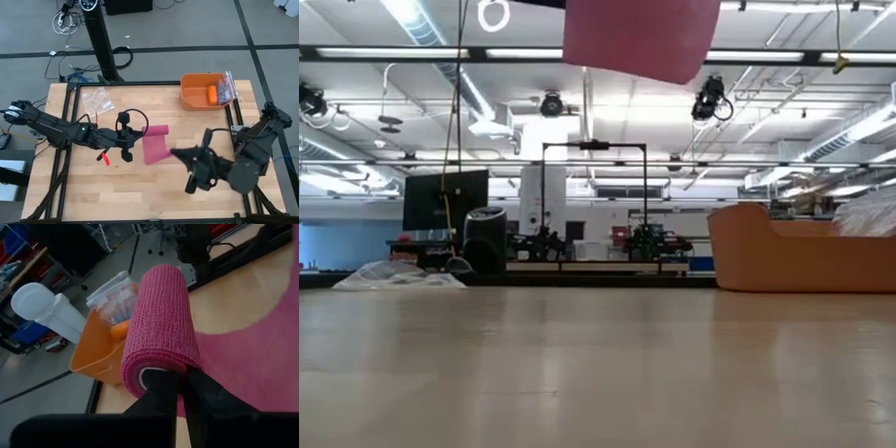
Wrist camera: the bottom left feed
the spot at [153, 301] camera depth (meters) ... 0.12
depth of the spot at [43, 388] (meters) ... 2.70
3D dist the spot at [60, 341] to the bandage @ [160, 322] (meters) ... 3.21
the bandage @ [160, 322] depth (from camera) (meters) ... 0.11
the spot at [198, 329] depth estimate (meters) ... 0.49
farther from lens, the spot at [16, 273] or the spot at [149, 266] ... spot at [16, 273]
